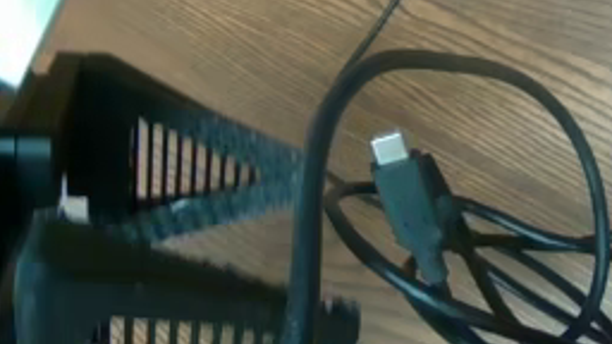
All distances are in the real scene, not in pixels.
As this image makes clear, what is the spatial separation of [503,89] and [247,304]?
1.066ft

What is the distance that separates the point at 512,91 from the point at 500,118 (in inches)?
0.66

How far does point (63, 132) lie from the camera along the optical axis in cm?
19.9

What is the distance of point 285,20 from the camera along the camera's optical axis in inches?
21.35

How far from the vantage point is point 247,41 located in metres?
0.558

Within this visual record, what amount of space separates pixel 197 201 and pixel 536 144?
0.257 m

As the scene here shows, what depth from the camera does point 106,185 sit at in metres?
0.246

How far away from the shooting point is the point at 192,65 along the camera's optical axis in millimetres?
585

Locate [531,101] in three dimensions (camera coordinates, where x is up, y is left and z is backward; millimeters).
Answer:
(41, -130, -448)

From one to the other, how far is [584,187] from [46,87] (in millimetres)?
313

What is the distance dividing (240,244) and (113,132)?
319 millimetres

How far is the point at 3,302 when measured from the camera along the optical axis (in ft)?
0.564

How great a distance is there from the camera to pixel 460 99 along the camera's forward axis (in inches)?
18.54

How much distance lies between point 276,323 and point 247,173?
3.63 inches

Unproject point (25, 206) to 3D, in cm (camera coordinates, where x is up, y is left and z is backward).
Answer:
(-0.9, 7.1, -19.4)

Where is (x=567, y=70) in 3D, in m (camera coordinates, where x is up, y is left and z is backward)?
(0.058, -0.148, -0.438)

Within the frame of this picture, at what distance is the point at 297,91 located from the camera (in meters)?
0.533

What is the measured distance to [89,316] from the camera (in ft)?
0.493
